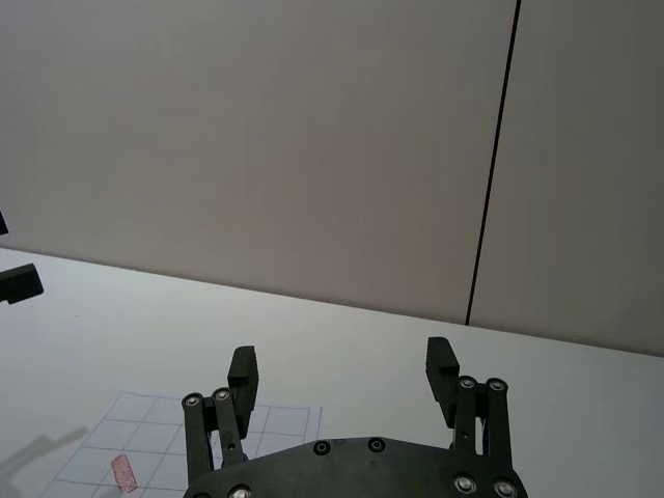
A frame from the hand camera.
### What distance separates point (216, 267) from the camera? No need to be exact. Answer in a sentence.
It's 0.63 m away.

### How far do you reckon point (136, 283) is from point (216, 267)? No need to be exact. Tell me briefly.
About 0.12 m, straight-line.

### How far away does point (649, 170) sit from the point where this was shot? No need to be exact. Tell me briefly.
0.42 m or so.

